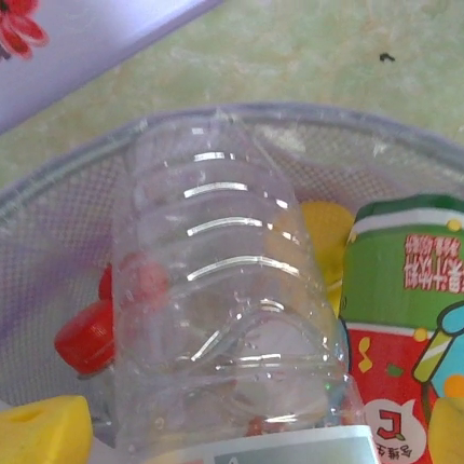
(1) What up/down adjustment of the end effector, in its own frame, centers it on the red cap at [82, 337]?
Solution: Down 3.7 centimeters.
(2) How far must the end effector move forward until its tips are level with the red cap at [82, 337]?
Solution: ~6.1 centimeters.
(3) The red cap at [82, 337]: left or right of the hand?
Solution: Left.
